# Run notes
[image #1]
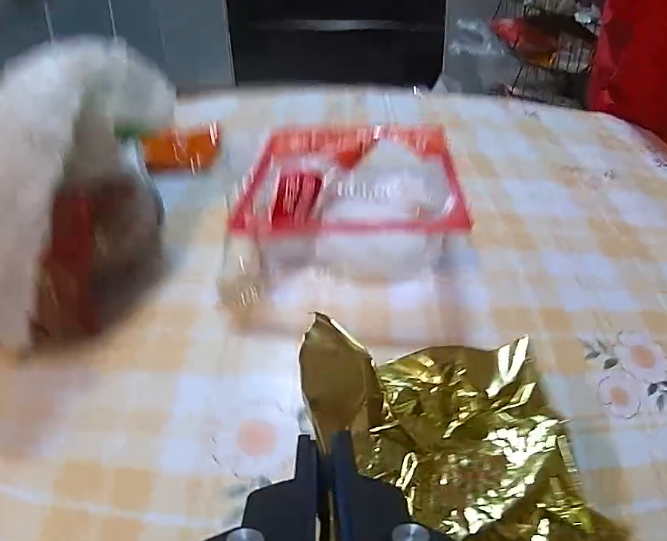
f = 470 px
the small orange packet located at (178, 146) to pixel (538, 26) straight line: 1211 millimetres
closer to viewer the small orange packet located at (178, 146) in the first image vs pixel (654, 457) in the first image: pixel (654, 457) in the first image
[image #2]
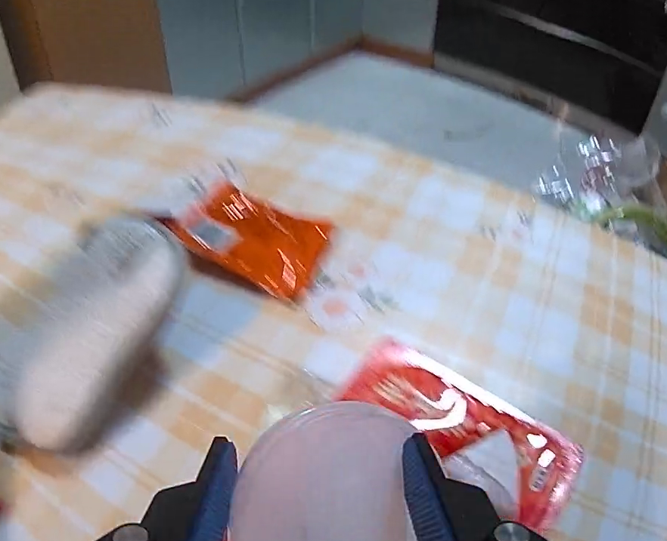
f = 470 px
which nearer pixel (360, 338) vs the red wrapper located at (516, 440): the red wrapper located at (516, 440)
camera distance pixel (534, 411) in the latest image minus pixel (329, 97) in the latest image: -1342 millimetres
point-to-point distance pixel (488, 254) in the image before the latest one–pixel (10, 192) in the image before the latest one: 275 millimetres
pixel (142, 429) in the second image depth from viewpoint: 247 millimetres
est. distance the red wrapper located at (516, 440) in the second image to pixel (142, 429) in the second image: 207 millimetres
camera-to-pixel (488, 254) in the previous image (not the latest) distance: 289 millimetres
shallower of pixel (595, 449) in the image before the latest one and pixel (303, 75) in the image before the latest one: pixel (595, 449) in the image before the latest one
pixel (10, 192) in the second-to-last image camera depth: 181 millimetres
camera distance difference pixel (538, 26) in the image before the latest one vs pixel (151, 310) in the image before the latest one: 890 millimetres
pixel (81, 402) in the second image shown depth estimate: 222 millimetres
